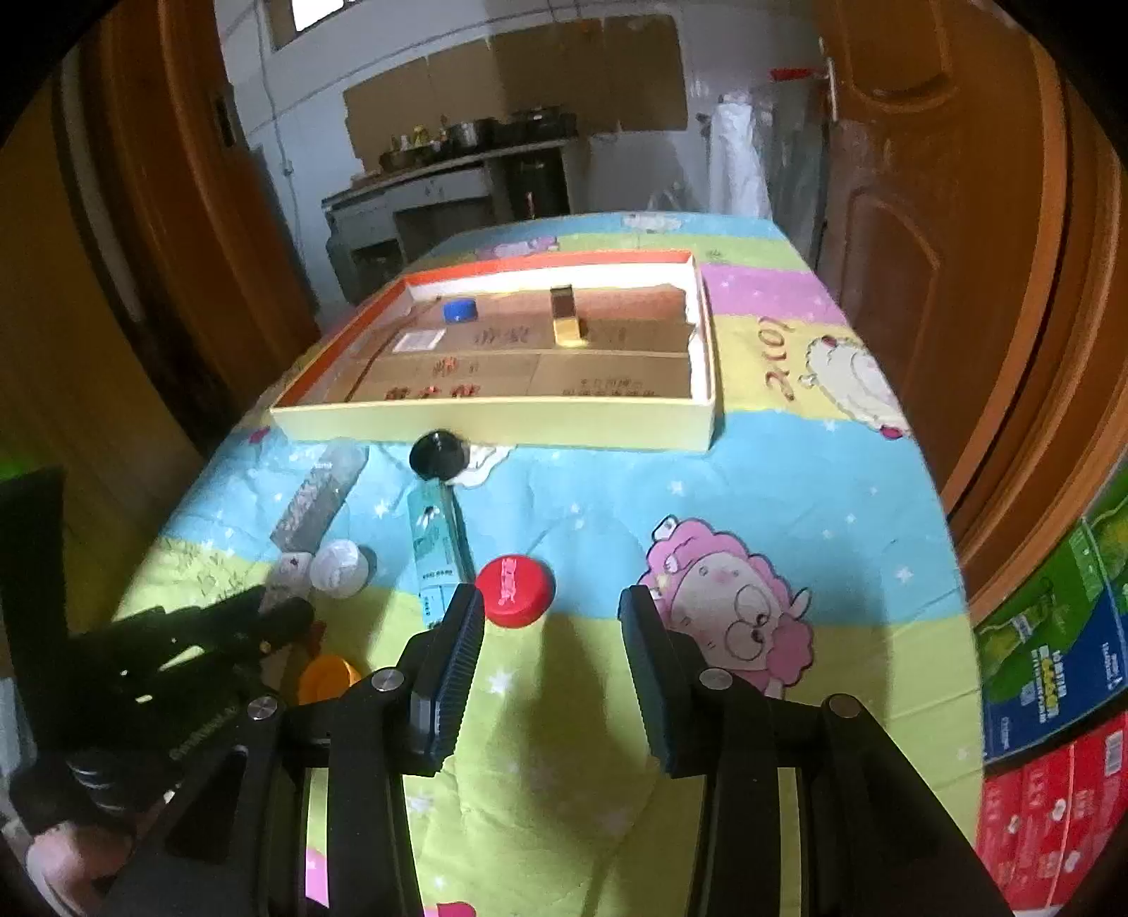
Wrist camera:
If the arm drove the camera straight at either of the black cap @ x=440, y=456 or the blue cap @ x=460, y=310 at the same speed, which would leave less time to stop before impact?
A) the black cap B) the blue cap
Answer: A)
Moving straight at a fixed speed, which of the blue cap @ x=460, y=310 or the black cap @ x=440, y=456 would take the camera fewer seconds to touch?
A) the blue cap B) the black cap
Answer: B)
